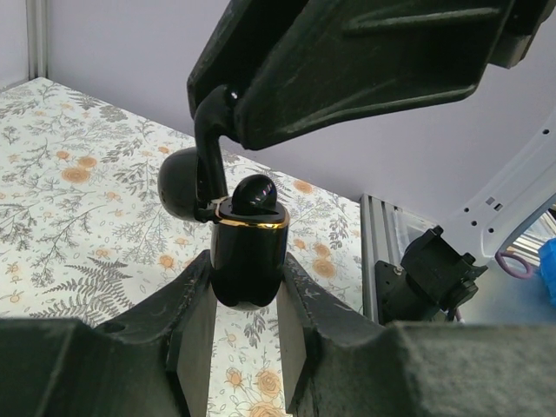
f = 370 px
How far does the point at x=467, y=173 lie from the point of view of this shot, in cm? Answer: 75.8 cm.
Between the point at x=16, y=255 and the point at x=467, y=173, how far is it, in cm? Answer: 76.9 cm.
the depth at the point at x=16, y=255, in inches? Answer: 16.0 in.
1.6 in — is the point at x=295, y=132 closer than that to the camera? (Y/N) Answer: N.
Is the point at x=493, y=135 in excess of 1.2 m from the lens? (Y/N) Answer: N.
